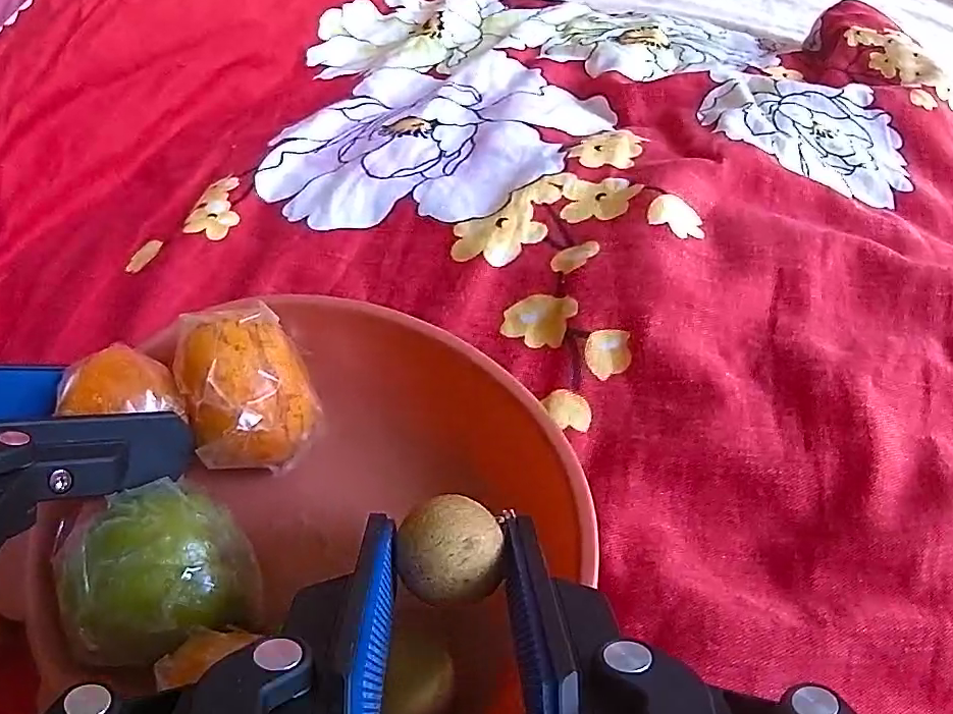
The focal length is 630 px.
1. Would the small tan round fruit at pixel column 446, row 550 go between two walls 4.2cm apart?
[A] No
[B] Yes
B
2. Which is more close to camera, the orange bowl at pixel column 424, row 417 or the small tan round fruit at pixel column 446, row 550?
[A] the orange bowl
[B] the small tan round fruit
B
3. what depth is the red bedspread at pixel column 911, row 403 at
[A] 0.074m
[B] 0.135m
B
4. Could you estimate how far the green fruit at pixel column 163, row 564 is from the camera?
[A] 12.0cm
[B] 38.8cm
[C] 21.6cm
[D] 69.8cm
A
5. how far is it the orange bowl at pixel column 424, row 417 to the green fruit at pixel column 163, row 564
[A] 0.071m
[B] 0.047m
A
